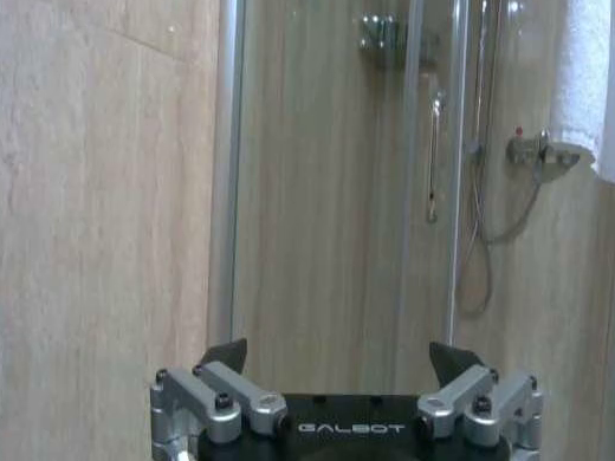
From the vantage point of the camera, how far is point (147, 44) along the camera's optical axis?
64.0 centimetres

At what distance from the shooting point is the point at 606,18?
0.464m

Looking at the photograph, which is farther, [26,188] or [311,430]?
[26,188]

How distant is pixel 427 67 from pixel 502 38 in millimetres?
899

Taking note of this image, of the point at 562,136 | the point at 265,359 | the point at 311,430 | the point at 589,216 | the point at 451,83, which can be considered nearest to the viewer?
the point at 311,430

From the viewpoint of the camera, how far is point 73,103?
55.3cm

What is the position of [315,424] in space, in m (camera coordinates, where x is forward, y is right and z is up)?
(0.129, 0.003, -0.049)

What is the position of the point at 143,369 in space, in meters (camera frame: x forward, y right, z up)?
(0.682, -0.287, -0.183)

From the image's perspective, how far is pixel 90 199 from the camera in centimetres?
58.3

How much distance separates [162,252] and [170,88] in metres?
0.221

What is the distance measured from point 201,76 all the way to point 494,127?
1.028 meters

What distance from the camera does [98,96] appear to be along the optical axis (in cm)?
58.0

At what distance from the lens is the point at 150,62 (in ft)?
2.128

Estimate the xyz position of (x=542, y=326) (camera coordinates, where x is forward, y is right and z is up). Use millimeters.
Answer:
(1208, 761, -234)

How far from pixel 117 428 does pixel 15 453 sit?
5.69 inches

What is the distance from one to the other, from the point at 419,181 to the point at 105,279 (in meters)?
0.509

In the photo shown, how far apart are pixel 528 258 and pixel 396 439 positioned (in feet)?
4.324

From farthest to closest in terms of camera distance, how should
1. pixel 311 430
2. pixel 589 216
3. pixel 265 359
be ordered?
pixel 589 216 → pixel 265 359 → pixel 311 430

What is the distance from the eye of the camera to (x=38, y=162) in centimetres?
52.2

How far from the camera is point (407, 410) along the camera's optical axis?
0.132m

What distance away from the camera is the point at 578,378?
115.4 centimetres

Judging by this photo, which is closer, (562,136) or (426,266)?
(562,136)

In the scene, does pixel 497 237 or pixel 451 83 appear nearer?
pixel 451 83
